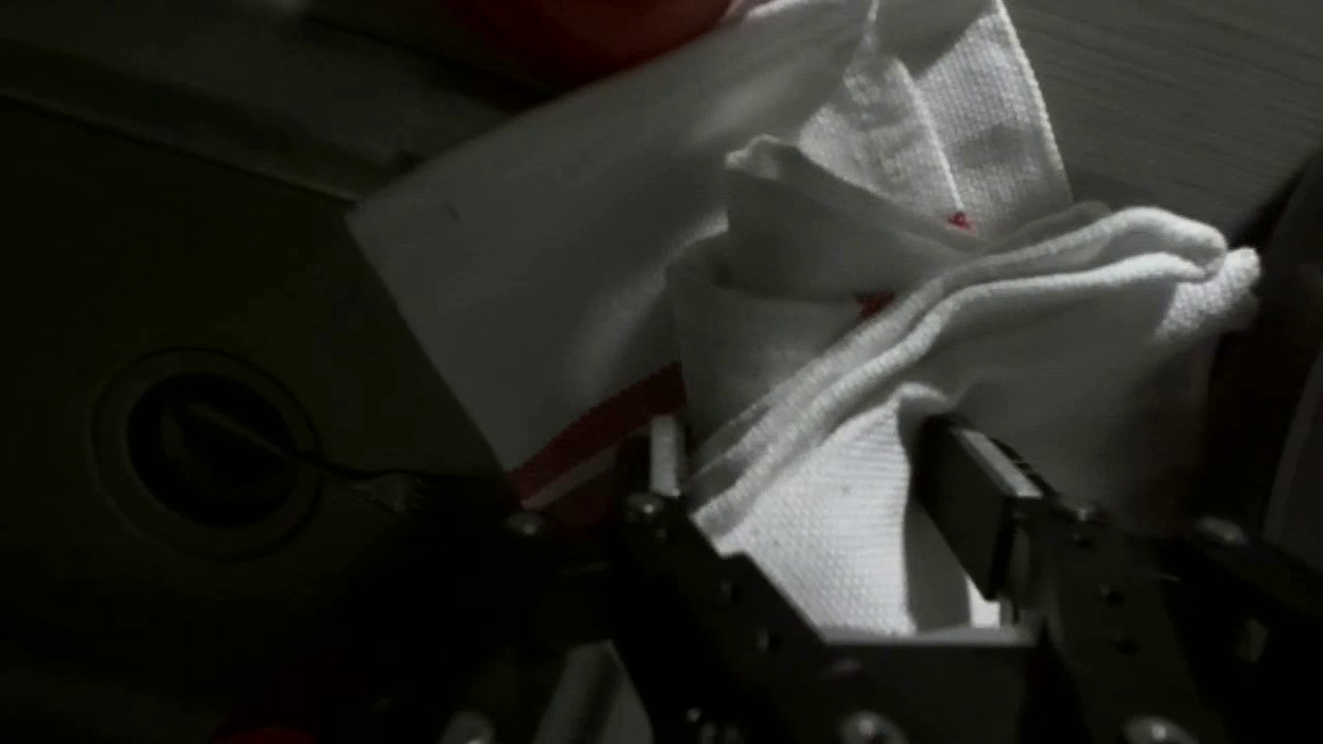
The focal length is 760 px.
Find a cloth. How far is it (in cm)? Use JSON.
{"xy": [521, 241], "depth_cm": 16.5}
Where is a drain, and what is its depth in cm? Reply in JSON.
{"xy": [204, 440], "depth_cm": 39.0}
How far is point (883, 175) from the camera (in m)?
0.163
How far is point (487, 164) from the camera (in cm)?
15.9
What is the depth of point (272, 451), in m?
0.389
